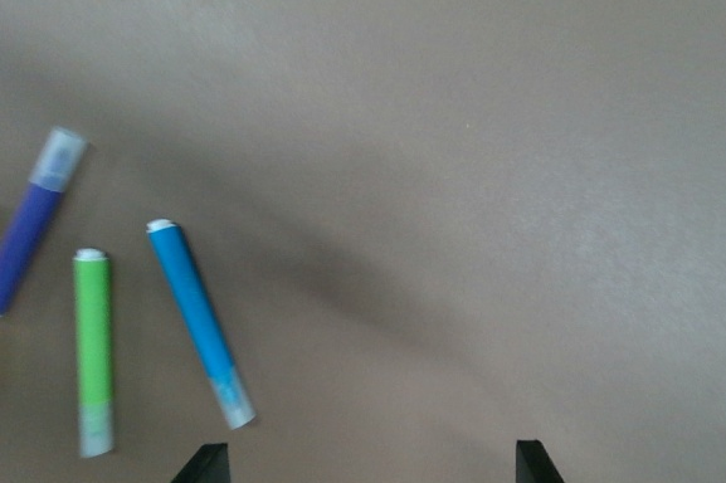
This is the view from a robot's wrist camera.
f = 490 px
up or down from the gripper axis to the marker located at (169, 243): up
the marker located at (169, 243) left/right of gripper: left
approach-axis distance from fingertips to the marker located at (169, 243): 12.3 cm
